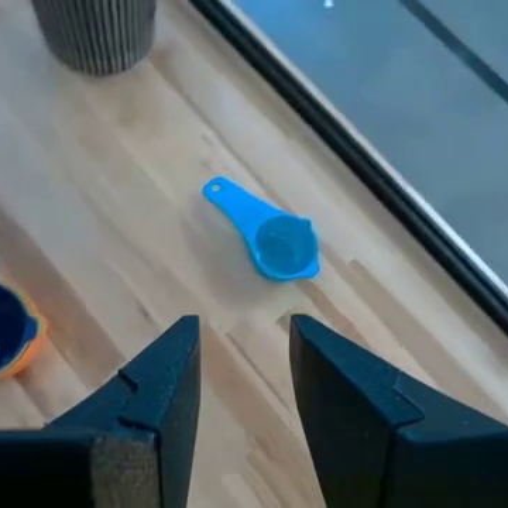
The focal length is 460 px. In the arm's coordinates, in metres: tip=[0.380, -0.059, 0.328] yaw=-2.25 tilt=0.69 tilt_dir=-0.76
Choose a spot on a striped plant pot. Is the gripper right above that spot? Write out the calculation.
Striped plant pot: at (96, 30)
Going straight down, the gripper lands at: (195, 391)
Gap right in the picture ≈ -0.107 m
Gap up in the picture ≈ 0.339 m
Picture right, in the arm's axes = (cos(yaw), sin(yaw)) = (cos(-2.25), sin(-2.25)) = (-0.628, -0.778)
Picture up, in the arm's axes = (-sin(yaw), cos(yaw)) = (0.778, -0.628)
Move = gap right × picture right + gap up × picture up = -0.107 × (-0.628, -0.778) + 0.339 × (0.778, -0.628) = (0.331, -0.130) m
Target = tip + move = (0.380, -0.059) + (0.331, -0.130) = (0.711, -0.189) m
Distance to move = √(0.331² + (-0.130)²) = 0.356 m
Lined up (within 0.02 m)? 0.356 ≥ 0.02, so no
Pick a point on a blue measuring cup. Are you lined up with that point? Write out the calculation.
Blue measuring cup: at (278, 233)
Going straight down, the gripper lands at: (195, 391)
Gap right in the picture ≈ 0.081 m
Gap up in the picture ≈ 0.151 m
Picture right, in the arm's axes = (cos(yaw), sin(yaw)) = (cos(-2.25), sin(-2.25)) = (-0.628, -0.778)
Picture up, in the arm's axes = (-sin(yaw), cos(yaw)) = (0.778, -0.628)
Move = gap right × picture right + gap up × picture up = 0.081 × (-0.628, -0.778) + 0.151 × (0.778, -0.628) = (0.067, -0.158) m
Target = tip + move = (0.380, -0.059) + (0.067, -0.158) = (0.447, -0.217) m
Distance to move = √(0.067² + (-0.158)²) = 0.172 m
Lined up (within 0.02 m)? 0.172 ≥ 0.02, so no
